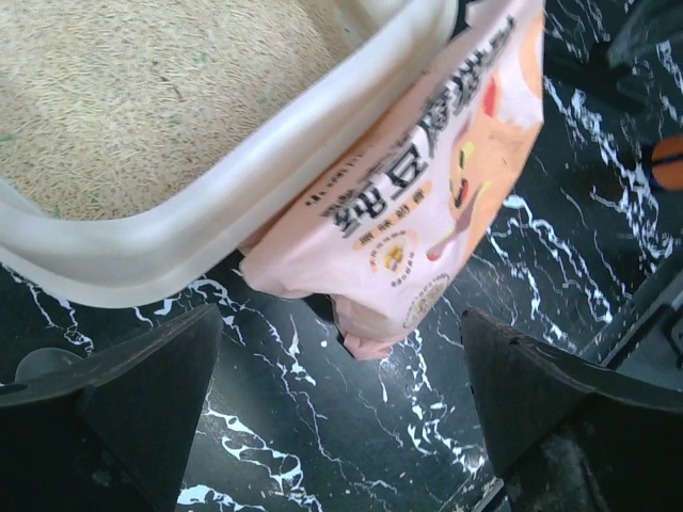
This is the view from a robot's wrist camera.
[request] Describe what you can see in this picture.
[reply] A white tray filled with beige granules dotted with a few green bits sits on a black surface with white marble-like veins. Beside it is a pale pink and orange plastic bag with Chinese writing and a cartoon picture. Two dark gripper fingers reach in from the bottom, and some dark objects are partly visible at the right.
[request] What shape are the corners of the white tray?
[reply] Smoothly rounded
[request] Tell me how far into the scene the table seen at column 342, row 357 sits, measured from the camera. Give it in inches. Round it. Tell me briefly.
[reply] That's 14 inches.
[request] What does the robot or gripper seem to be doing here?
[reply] It seems to be handling a bag of litter next to a filled litter tray.
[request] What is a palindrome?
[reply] It is a word or phrase that reads the same forwards and backwards, such as "level".
